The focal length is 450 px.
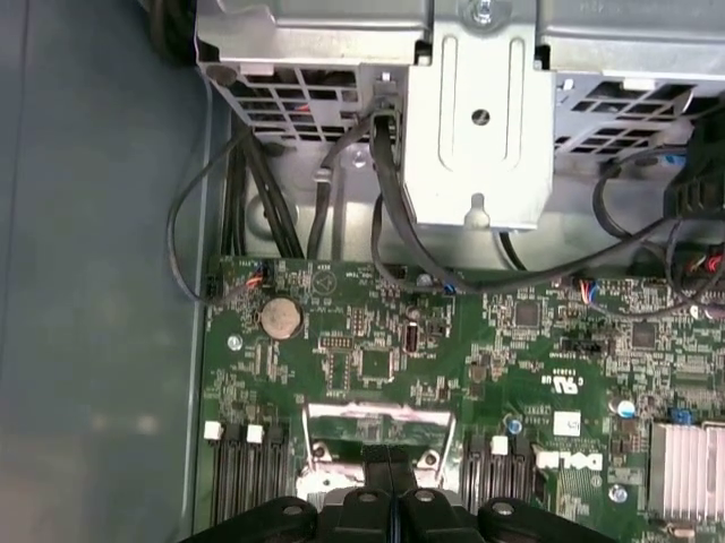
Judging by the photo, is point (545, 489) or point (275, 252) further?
point (275, 252)

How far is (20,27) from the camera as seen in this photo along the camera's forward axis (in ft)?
0.34

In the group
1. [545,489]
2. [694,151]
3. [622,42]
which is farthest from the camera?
[545,489]

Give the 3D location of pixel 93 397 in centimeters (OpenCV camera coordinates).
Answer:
(-8.6, 3.9, 14.3)

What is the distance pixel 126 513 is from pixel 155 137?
5.70 inches

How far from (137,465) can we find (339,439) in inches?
3.63

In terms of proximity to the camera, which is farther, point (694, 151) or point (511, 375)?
point (511, 375)

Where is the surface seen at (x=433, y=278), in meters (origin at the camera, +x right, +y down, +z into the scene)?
(0.037, 0.001, 0.226)

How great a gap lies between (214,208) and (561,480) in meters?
0.22

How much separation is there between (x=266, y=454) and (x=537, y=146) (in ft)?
0.61

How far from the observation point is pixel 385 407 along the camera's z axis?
0.738ft

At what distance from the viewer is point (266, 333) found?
0.23 metres

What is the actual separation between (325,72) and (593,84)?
0.09m

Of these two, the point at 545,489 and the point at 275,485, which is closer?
the point at 545,489

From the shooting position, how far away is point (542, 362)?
0.731ft

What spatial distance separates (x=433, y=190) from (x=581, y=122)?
9.2cm

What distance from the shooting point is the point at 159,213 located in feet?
0.59

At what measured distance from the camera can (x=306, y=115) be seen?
0.659 ft

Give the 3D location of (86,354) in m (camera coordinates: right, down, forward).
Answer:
(-0.085, 0.024, 0.138)

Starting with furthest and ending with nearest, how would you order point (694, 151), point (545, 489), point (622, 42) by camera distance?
point (545, 489) → point (694, 151) → point (622, 42)

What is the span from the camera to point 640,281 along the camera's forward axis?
22.2 cm

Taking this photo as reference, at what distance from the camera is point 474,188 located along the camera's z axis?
0.14 metres

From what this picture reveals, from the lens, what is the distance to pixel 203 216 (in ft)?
0.73
